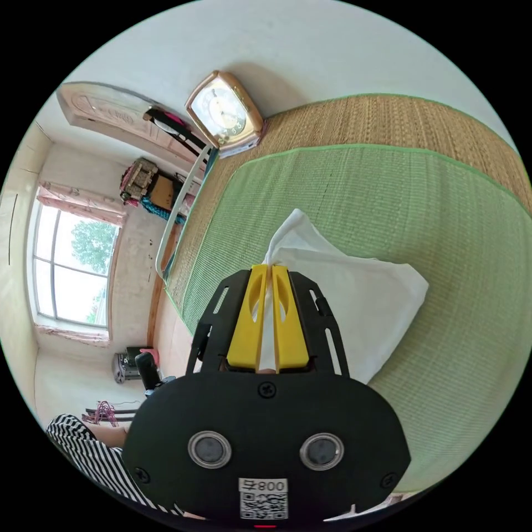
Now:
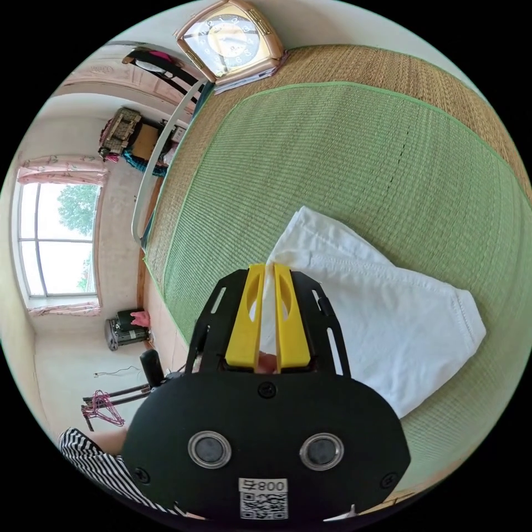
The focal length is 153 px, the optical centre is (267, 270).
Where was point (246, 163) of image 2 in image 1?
[243, 214]
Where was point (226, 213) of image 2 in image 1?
[232, 245]
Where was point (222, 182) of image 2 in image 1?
[229, 226]
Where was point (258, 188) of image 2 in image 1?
[250, 228]
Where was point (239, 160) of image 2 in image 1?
[239, 212]
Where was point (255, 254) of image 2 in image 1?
[249, 267]
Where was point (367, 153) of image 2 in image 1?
[306, 196]
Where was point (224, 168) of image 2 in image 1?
[230, 217]
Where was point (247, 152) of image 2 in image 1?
[244, 206]
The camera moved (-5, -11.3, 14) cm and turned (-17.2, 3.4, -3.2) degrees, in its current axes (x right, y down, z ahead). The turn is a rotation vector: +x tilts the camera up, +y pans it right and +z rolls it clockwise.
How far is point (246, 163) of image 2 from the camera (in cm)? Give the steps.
Same point in image 1: (243, 214)
Lens distortion: too large to triangulate
Estimated depth ≈ 27.8 cm
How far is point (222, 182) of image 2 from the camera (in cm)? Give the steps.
Same point in image 1: (229, 226)
Lens distortion: too large to triangulate
Estimated depth ≈ 32.1 cm
